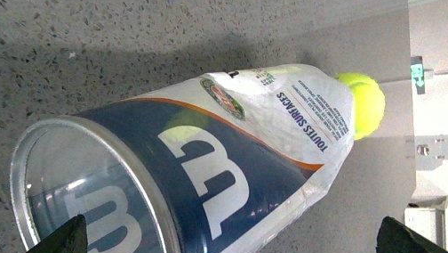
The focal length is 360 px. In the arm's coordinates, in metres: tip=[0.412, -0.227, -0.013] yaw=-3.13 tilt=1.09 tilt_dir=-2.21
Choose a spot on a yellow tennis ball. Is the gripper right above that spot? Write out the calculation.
Yellow tennis ball: at (369, 97)
Where the gripper would land: (212, 231)
Gap right in the image ≈ 0.254 m
Gap up in the image ≈ 0.136 m
Image right, in the arm's axes = (cos(yaw), sin(yaw)) = (cos(-3.13), sin(-3.13)) = (-1.000, -0.012)
Image up, in the arm's axes = (-sin(yaw), cos(yaw)) = (0.012, -1.000)
Move = gap right * image right + gap up * image up = 0.254 * (-1.000, -0.012) + 0.136 * (0.012, -1.000) = (-0.252, -0.139) m
Goal = tip + move = (0.412, -0.227) + (-0.252, -0.139) = (0.160, -0.366) m
Length of the move = sqrt((-0.252)^2 + (-0.139)^2) = 0.288 m
Lined up (within 0.02 m)? 0.288 >= 0.02, so no
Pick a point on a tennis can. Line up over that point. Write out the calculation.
Tennis can: at (185, 174)
Where the gripper would land: (212, 231)
Gap right in the image ≈ -0.009 m
Gap up in the image ≈ 0.016 m
Image right, in the arm's axes = (cos(yaw), sin(yaw)) = (cos(-3.13), sin(-3.13)) = (-1.000, -0.012)
Image up, in the arm's axes = (-sin(yaw), cos(yaw)) = (0.012, -1.000)
Move = gap right * image right + gap up * image up = -0.009 * (-1.000, -0.012) + 0.016 * (0.012, -1.000) = (0.009, -0.016) m
Goal = tip + move = (0.412, -0.227) + (0.009, -0.016) = (0.421, -0.243) m
Length of the move = sqrt(0.009^2 + (-0.016)^2) = 0.018 m
Lined up before moving (within 0.02 m)? 0.018 < 0.02, so yes
